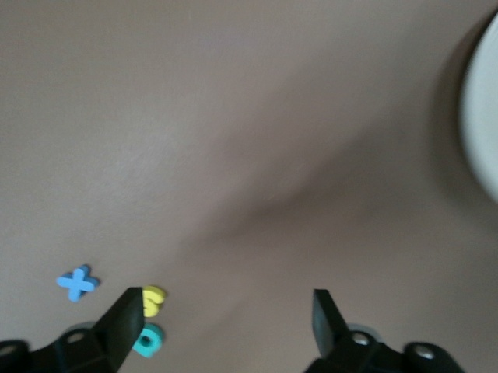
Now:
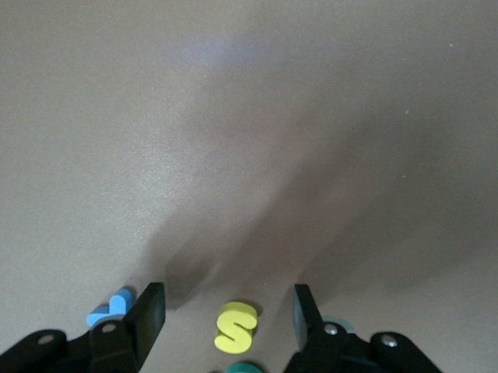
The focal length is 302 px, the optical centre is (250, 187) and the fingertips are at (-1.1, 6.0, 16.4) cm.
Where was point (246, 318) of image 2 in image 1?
[156, 296]
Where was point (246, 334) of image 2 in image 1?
[154, 306]
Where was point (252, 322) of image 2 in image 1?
[160, 299]
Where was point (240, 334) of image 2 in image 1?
[150, 305]
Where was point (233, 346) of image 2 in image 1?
[146, 313]
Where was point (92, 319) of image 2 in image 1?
[62, 282]
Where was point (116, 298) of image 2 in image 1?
[78, 270]
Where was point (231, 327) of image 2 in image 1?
[146, 300]
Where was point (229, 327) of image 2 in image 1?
[145, 300]
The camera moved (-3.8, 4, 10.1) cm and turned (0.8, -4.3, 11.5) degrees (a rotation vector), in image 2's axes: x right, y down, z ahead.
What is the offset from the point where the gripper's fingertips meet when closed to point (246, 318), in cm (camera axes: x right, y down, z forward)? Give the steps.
Same point in image 1: (156, 296)
Lens distortion: small
Corrected for the turn = (156, 296) rotated by (-0.8, 4.3, -11.5) degrees = (203, 313)
Parallax in x = 203 - 246 = -43 px
Pixels from centre = 203 - 250 = -47 px
Depth = (focal length * move right - pixels from centre * move ahead) / parallax = (302 * (-3.8) - (-47) * 10.1) / (-43) = (-1147.6 - (-474.7)) / (-43) = -672.9 / (-43) = 15.6 cm
Right of the camera = (x - centre x) * depth / focal length = (246 - 250) * 15.6 / 302 = -0.2 cm
Down from the camera = (y - centre y) * depth / focal length = (318 - 187) * 15.6 / 302 = 6.8 cm
From the fingertips = (right, down, depth) - fingertips = (-0.2, 6.8, 15.6) - (-1.1, 6.0, 16.4) = (0.9, 0.8, -0.8) cm
Between the fingers? yes
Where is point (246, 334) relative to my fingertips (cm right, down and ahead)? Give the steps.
Same point in image 1: (154, 306)
Lens distortion: small
Corrected for the turn = (154, 306) rotated by (-0.8, 4.3, -11.5) degrees = (203, 323)
Parallax in x = 203 - 246 = -43 px
Pixels from centre = 203 - 250 = -47 px
Depth = (focal length * move right - pixels from centre * move ahead) / parallax = (302 * (-3.8) - (-47) * 10.1) / (-43) = (-1147.6 - (-474.7)) / (-43) = -672.9 / (-43) = 15.6 cm
Right of the camera = (x - centre x) * depth / focal length = (246 - 250) * 15.6 / 302 = -0.2 cm
Down from the camera = (y - centre y) * depth / focal length = (334 - 187) * 15.6 / 302 = 7.6 cm
From the fingertips = (right, down, depth) - fingertips = (-0.2, 7.6, 15.6) - (-1.1, 6.0, 16.4) = (0.9, 1.6, -0.8) cm
Between the fingers? maybe
